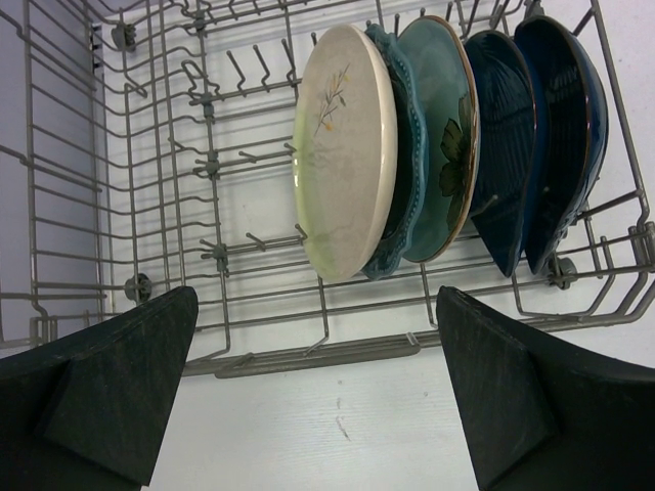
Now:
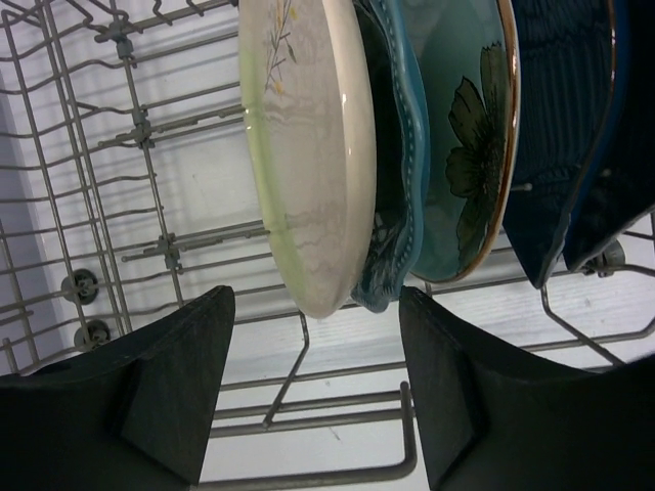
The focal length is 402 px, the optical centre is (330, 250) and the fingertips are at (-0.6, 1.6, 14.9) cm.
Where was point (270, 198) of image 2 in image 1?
[307, 216]
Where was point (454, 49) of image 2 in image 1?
[443, 103]
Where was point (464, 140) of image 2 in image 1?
[450, 157]
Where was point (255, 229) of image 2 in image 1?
[290, 242]
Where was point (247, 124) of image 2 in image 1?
[295, 161]
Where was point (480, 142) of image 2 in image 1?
[460, 155]
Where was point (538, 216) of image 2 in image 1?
[504, 220]
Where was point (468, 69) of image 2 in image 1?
[451, 113]
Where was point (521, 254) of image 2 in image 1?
[492, 248]
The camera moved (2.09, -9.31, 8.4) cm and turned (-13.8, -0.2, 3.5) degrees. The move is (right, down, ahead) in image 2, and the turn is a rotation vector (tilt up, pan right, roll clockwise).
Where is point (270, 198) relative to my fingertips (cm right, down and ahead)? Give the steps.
Same point in image 1: (307, 216)
Lens distortion: small
With the camera's turn undone = (307, 216) rotated by (13.8, 0.2, -3.5) degrees = (302, 116)
Disparity in y = 116 − 198 = -82 px
Pixels from centre = 116 − 250 = -134 px
Depth = (focal length × move down − pixels from centre × move ahead) / disparity = (402 × (-9.31) − (-134) × 8.4) / (-82) = (-3742.62 − (-1125.6)) / (-82) = -2617.02 / (-82) = 31.9 cm
Right of the camera = (x − centre x) × depth / focal length = (270 − 330) × 31.9 / 402 = -4.8 cm
Down from the camera = (y − centre y) × depth / focal length = (198 − 250) × 31.9 / 402 = -4.1 cm
From the fingertips = (right, down, depth) − fingertips = (-4.8, -4.1, 31.9) − (-0.6, 1.6, 14.9) = (-4.2, -5.7, 17.0) cm
Between the fingers? no
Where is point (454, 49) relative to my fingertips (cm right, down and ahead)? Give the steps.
Same point in image 1: (443, 103)
Lens distortion: small
With the camera's turn undone = (443, 103) rotated by (13.8, 0.2, -3.5) degrees = (446, -28)
Disparity in y = -28 − 49 = -77 px
Pixels from centre = -28 − 250 = -278 px
Depth = (focal length × move down − pixels from centre × move ahead) / disparity = (402 × (-9.31) − (-278) × 8.4) / (-77) = (-3742.62 − (-2335.2)) / (-77) = -1407.42 / (-77) = 18.3 cm
Right of the camera = (x − centre x) × depth / focal length = (454 − 330) × 18.3 / 402 = 5.6 cm
Down from the camera = (y − centre y) × depth / focal length = (49 − 250) × 18.3 / 402 = -9.2 cm
From the fingertips = (right, down, depth) − fingertips = (5.6, -9.2, 18.3) − (-0.6, 1.6, 14.9) = (6.2, -10.8, 3.4) cm
Between the fingers? no
